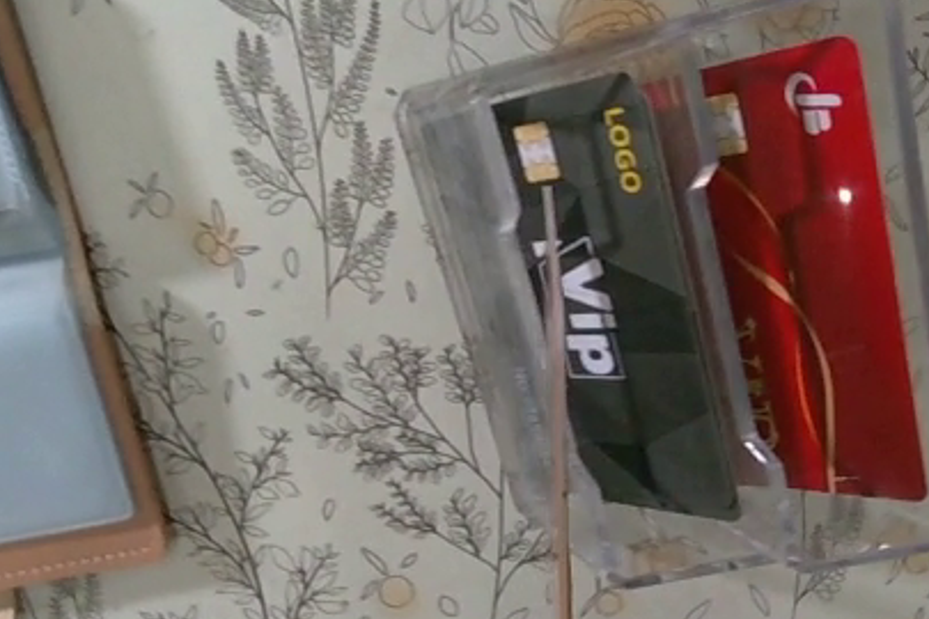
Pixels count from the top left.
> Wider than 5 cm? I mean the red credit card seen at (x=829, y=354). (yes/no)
no
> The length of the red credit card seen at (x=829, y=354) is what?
8.2 cm
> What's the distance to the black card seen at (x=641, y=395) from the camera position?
17.6 cm
